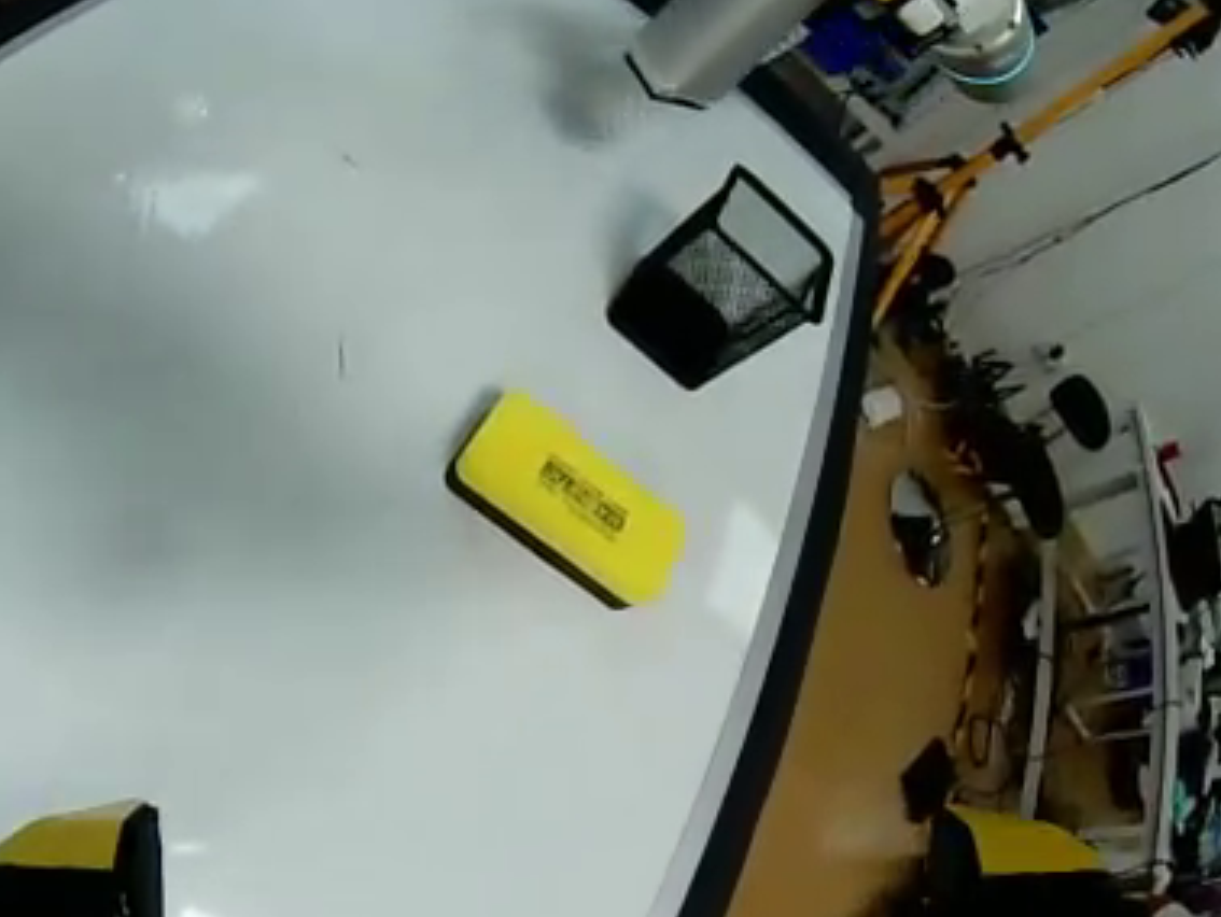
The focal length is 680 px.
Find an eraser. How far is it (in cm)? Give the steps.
Pixel: (563, 495)
Edge pixels: (472, 428), (671, 576)
Size in the image = sqrt((671 - 472)^2 + (576 - 428)^2) = 248 px
Actual size ≈ 11.3 cm
Distance = focal length * actual size / size in the image = 680 * 11.3 / 248 = 31.0 cm
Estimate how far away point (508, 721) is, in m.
0.283
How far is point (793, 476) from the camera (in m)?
0.419
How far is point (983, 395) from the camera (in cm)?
242.4
